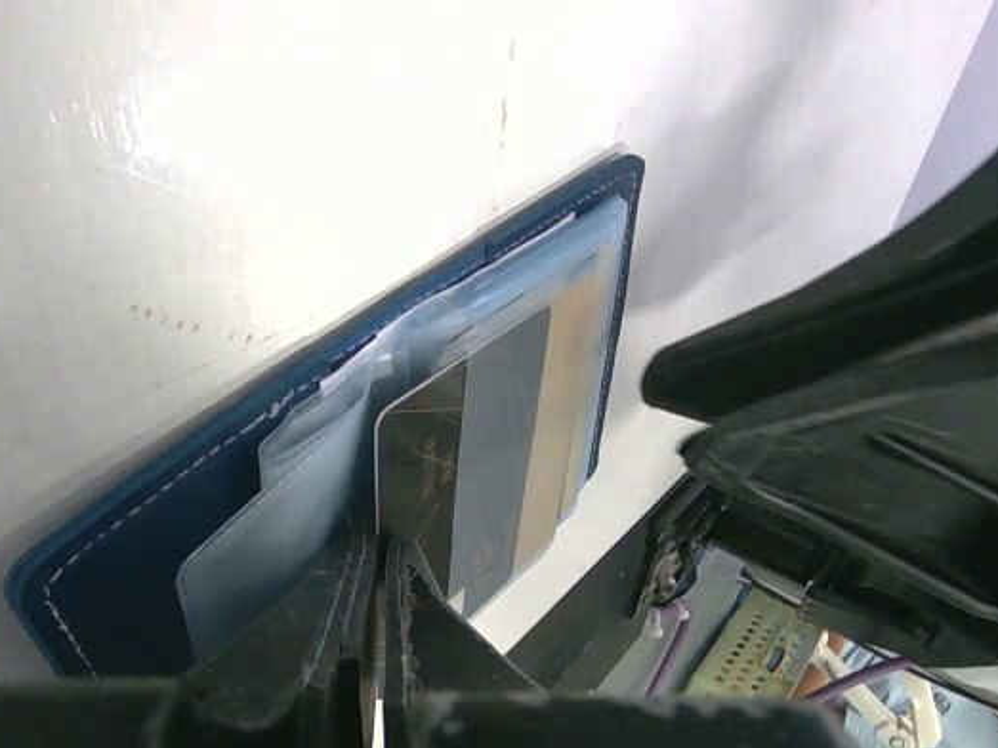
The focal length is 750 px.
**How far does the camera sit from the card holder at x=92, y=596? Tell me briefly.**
It's 10.4 cm away.

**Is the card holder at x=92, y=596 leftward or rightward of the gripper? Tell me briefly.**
left

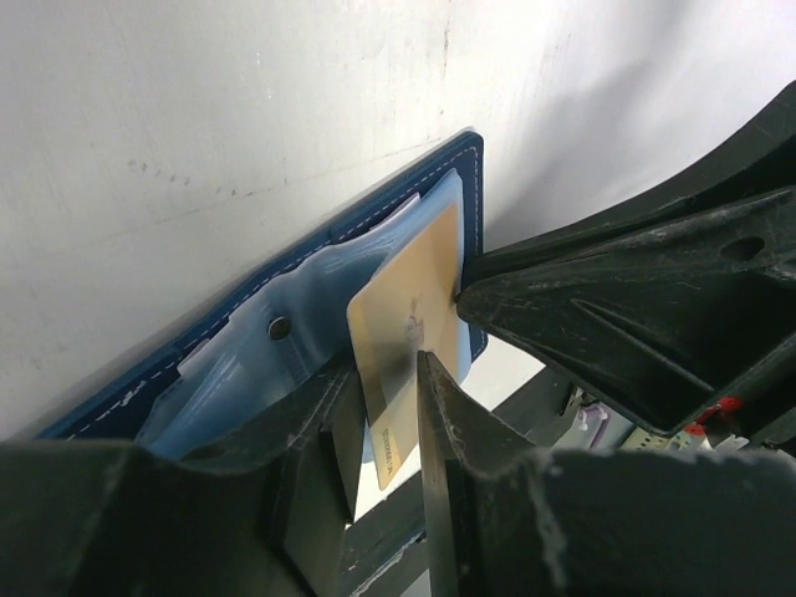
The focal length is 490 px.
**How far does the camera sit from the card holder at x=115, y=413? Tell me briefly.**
It's 10.0 cm away.

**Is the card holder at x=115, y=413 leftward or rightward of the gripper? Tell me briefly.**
left

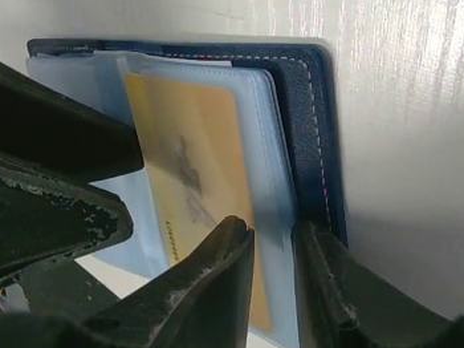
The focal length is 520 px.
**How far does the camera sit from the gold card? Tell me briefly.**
It's 15.9 cm away.

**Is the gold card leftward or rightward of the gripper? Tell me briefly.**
left

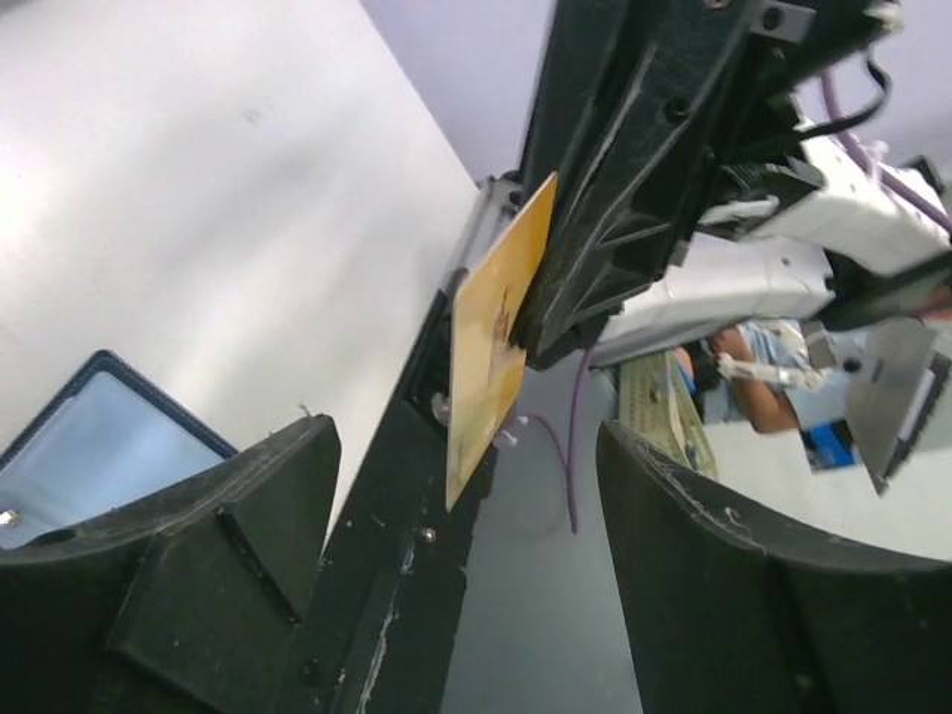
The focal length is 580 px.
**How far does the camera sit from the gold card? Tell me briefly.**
It's 16.1 cm away.

